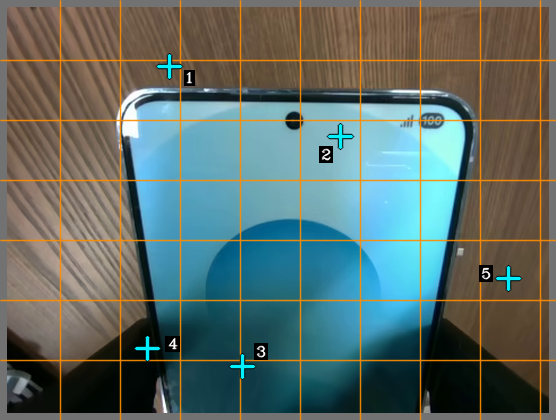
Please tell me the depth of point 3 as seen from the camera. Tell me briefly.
It's 9.5 centimeters away.
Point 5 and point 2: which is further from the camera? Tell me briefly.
Point 5 is more distant.
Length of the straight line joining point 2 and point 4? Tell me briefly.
approx 6.6 centimeters
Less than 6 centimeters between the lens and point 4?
no
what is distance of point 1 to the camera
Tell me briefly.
22.5 centimeters or so.
